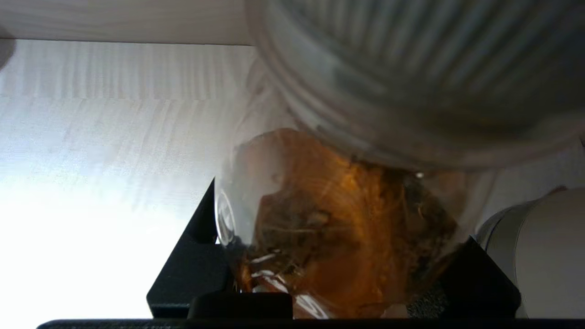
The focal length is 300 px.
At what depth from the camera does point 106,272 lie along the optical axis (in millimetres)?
232

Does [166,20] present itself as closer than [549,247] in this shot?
No

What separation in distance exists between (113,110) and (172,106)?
57mm

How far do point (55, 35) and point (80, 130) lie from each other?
9.4 cm

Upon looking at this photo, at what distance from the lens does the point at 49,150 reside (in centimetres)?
26.7

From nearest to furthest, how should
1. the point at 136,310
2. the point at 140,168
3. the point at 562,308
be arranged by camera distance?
the point at 562,308 → the point at 136,310 → the point at 140,168

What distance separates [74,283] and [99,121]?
0.146m

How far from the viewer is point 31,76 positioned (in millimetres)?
293

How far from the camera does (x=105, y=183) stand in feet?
0.847

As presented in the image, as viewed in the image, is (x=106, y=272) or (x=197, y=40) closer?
(x=106, y=272)

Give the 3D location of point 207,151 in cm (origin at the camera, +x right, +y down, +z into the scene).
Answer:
(-8.0, -1.4, 27.5)

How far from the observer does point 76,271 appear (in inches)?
9.07

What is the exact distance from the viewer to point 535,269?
172 mm

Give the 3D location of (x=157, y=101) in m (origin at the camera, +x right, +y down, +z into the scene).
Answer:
(-0.135, -0.064, 0.292)

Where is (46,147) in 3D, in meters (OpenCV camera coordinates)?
(-0.226, -0.017, 0.268)

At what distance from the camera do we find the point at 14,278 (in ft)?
0.741

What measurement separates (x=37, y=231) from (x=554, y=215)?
1.232 feet

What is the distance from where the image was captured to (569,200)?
0.178 m

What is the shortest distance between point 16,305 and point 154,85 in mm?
212

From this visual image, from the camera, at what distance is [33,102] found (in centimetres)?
28.4

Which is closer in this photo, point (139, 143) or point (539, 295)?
point (539, 295)

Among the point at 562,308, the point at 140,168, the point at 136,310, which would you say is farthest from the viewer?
the point at 140,168

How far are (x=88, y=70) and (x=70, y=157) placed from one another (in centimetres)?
9.7
